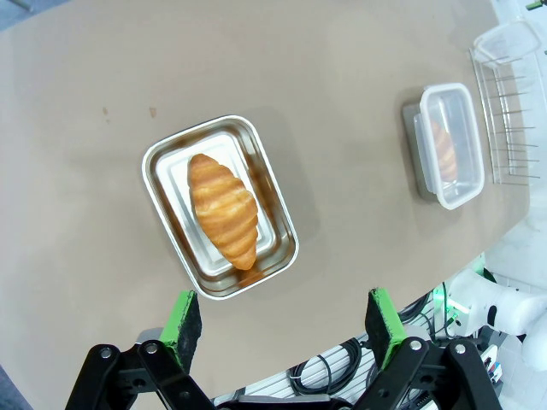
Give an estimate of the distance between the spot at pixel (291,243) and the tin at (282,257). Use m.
0.021 metres
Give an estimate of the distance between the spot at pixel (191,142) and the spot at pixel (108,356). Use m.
0.288 metres
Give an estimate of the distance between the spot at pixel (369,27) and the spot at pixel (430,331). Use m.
0.756 metres
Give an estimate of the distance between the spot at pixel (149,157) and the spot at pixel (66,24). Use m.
0.218 metres
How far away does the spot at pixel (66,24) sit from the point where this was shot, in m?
0.272 metres
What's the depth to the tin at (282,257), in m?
0.382 metres
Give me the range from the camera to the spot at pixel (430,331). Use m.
0.733 metres
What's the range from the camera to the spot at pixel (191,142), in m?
0.339 metres
